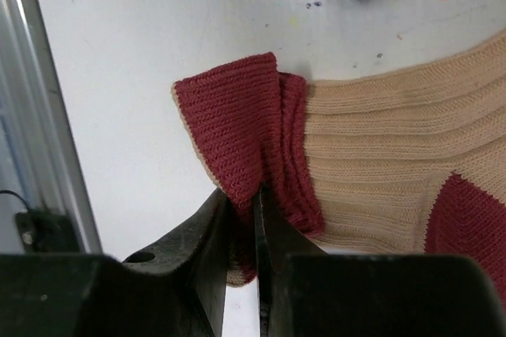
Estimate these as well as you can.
1. If y coordinates were measured upward from the bottom edge of the photo, which of the metal rail at x=30, y=73 or the tan sock at x=379, y=143 would have the larger y?
A) the metal rail
B) the tan sock
A
2. Would the metal rail at x=30, y=73 need a longer hook than the tan sock at x=379, y=143 to pull it in to the camera?
A) no
B) yes
B
3. To slide the tan sock at x=379, y=143 away from the centre of the photo, which side of it should I push, left or right?
A) left
B) right
A
4. Suppose scene points in front of the lens get negative z values. Which object's z is the minimum of the two, the tan sock at x=379, y=143 or the metal rail at x=30, y=73?
A) the tan sock
B) the metal rail
B
5. Sliding the metal rail at x=30, y=73 straight sideways in the image until it meets the tan sock at x=379, y=143, which direction would it travel: left or right?
A) right
B) left
A
